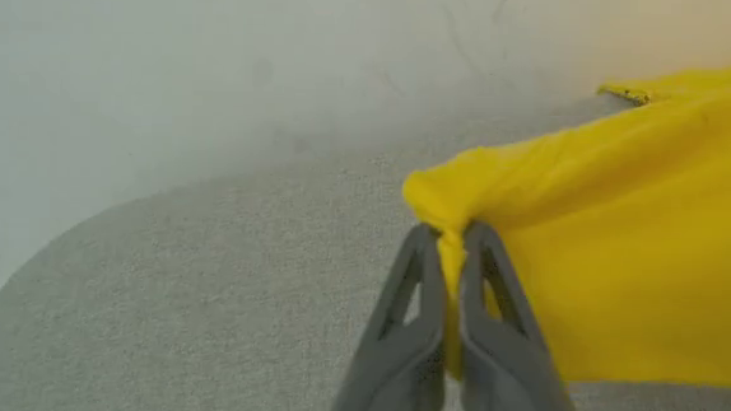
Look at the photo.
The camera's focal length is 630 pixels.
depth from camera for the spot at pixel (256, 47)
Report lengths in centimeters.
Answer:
The spot at pixel (256, 47) sits about 47.8cm away.
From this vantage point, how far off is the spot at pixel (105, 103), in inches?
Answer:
20.8in.
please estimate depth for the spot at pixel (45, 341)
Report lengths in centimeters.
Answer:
Roughly 35.9cm.
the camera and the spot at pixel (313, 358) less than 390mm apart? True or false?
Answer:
true
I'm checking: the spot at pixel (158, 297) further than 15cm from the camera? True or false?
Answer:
true
